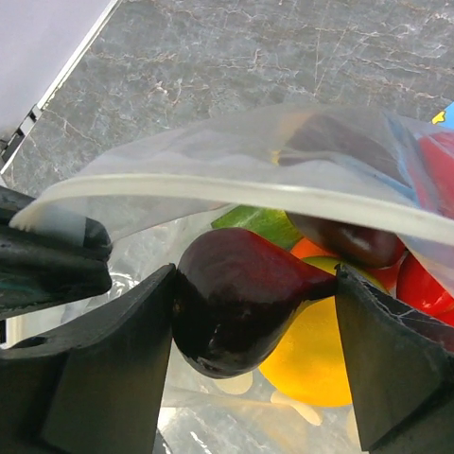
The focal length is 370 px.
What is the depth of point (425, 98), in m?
0.282
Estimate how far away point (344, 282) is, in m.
0.131
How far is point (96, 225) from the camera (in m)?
0.080
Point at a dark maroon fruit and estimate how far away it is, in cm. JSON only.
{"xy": [243, 288], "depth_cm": 11.6}
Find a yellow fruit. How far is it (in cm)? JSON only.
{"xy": [304, 368], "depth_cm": 17.6}
